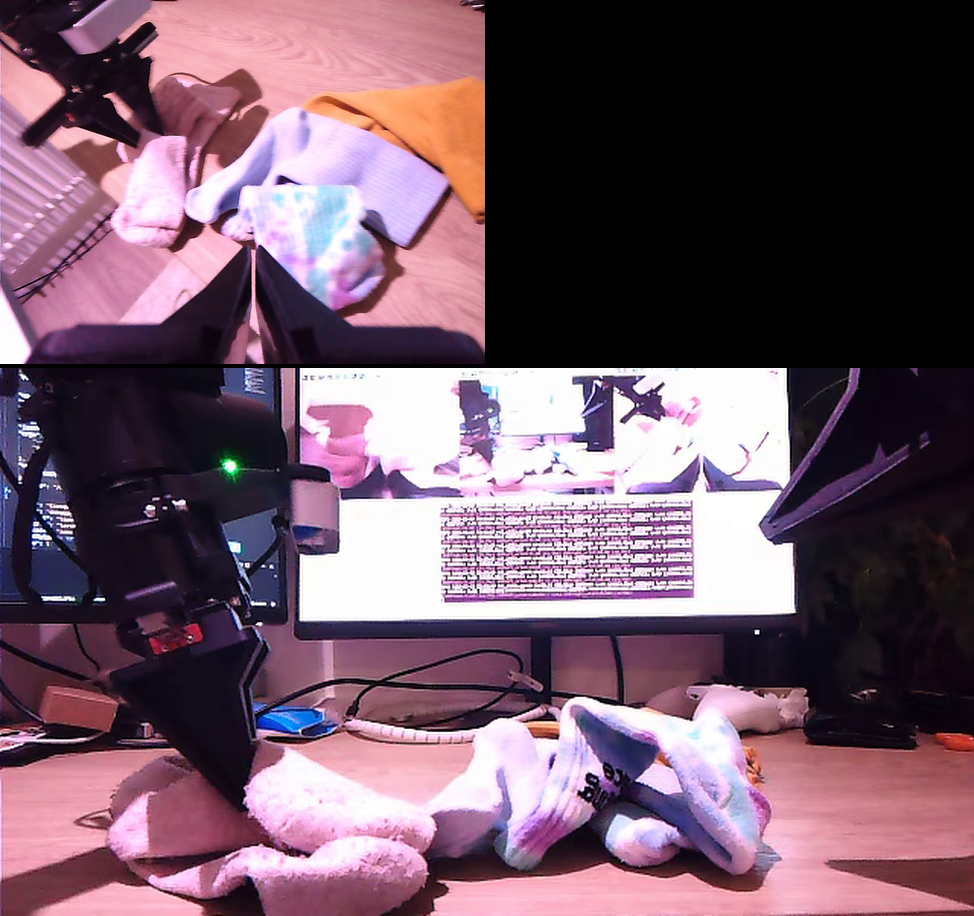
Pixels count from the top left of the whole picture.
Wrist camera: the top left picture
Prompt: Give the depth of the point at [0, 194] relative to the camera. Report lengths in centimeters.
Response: Approximately 104.5 centimeters.

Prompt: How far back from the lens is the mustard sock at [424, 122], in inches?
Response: Approximately 10.6 inches.

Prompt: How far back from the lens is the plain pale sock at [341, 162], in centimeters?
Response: Approximately 27.8 centimeters.

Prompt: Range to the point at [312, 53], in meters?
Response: Approximately 0.420 meters.

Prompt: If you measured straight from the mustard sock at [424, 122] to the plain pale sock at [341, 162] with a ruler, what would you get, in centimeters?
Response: Approximately 7.0 centimeters.

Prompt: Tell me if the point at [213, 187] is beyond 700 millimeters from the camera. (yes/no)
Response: No.

